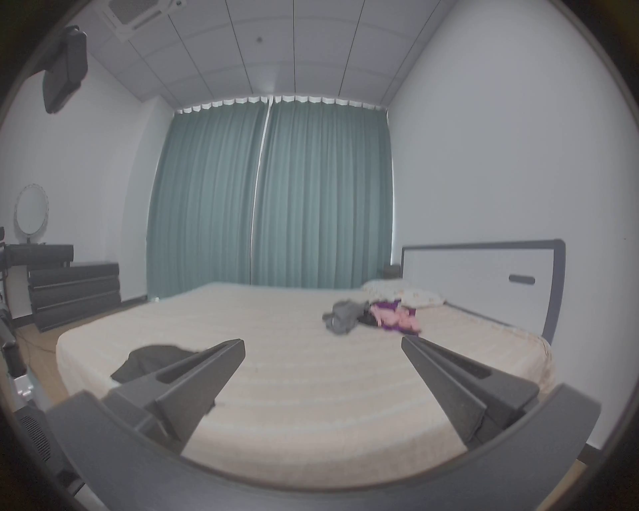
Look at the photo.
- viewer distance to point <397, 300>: 0.84 metres
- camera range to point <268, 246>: 1.93 metres
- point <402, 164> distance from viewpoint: 1.74 metres
